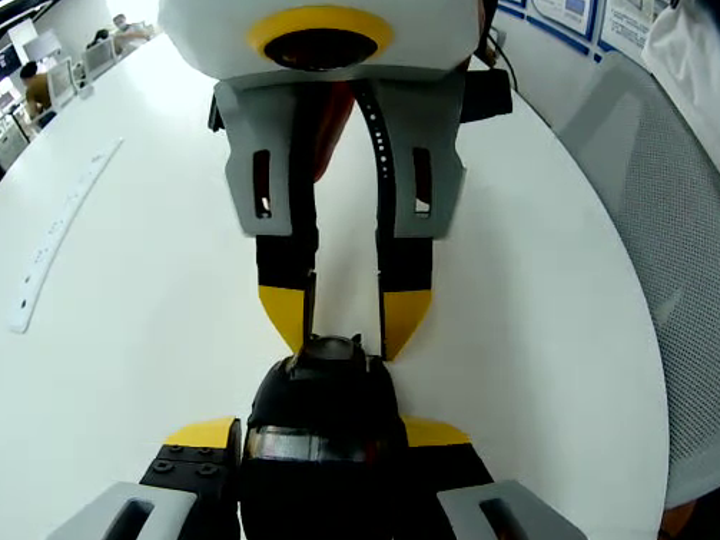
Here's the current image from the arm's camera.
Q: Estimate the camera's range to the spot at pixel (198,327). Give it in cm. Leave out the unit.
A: 17.1
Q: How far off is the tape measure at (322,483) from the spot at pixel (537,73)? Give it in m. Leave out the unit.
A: 0.560
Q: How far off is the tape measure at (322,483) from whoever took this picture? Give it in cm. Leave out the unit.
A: 6.1
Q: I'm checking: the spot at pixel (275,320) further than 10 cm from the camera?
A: Yes
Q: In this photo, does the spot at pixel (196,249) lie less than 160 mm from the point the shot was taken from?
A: No
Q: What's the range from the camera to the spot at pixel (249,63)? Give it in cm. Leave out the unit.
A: 6.2
